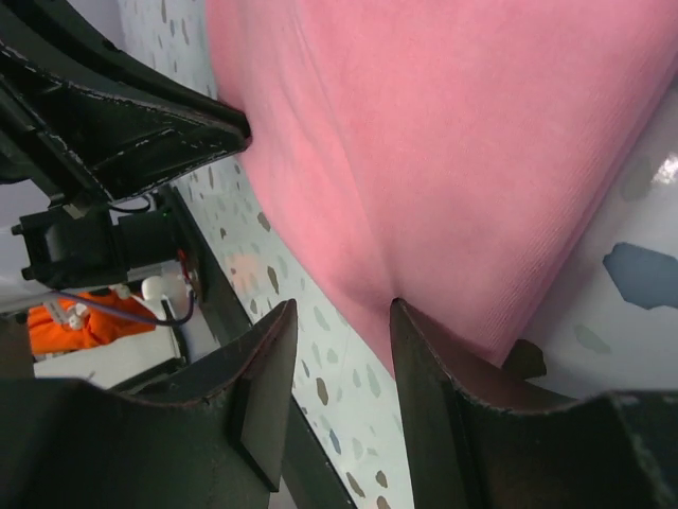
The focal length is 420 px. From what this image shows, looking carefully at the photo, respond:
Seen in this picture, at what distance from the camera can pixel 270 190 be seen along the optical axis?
0.723 ft

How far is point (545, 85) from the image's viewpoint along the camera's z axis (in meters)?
0.08

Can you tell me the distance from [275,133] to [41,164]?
0.391 ft

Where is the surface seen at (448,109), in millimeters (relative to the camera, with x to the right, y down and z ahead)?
(26, -38, 105)

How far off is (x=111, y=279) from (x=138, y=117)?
0.30 meters

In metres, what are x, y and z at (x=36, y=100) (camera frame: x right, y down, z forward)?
(-0.142, -0.074, 0.189)

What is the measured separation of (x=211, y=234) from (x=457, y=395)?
0.37 meters

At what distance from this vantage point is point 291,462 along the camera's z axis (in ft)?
1.09

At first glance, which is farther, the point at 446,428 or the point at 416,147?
the point at 416,147

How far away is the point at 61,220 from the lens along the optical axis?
1.366 feet

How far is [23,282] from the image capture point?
0.40 meters

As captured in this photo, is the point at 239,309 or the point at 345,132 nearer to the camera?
the point at 345,132

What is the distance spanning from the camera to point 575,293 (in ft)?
0.31

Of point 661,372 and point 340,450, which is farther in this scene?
point 340,450

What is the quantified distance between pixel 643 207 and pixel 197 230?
42.7cm

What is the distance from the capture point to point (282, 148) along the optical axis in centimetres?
19.6

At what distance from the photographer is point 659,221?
0.08 meters

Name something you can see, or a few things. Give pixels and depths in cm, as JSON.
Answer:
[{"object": "pink cloth", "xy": [456, 138], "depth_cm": 10.6}]
